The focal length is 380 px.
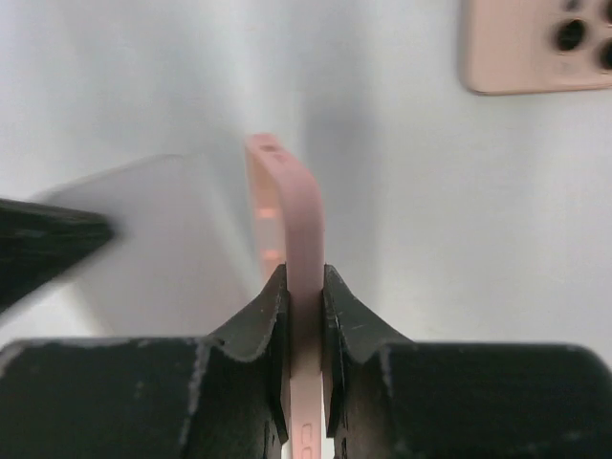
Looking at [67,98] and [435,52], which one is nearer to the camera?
[435,52]

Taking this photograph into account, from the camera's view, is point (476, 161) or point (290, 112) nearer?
point (476, 161)

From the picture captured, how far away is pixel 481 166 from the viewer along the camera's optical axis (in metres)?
0.202

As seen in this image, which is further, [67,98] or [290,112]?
[67,98]

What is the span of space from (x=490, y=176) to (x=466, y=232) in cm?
3.4

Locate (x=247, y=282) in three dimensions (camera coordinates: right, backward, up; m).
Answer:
(-0.045, -0.268, -0.036)

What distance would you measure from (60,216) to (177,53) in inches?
5.98

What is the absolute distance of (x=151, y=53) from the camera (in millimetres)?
252

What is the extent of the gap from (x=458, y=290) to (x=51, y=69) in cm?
33.3

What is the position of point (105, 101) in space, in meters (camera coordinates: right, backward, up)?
(-0.151, -0.273, 0.096)

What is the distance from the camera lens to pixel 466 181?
20.6cm

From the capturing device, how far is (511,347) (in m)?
0.035

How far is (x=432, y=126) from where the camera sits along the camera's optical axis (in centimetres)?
20.5

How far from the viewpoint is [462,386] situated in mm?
33

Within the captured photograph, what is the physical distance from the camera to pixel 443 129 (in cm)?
20.4

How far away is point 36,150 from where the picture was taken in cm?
30.7

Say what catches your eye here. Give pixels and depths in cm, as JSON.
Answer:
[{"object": "pink case", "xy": [292, 221], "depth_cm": 10.4}]

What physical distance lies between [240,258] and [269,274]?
0.086 feet
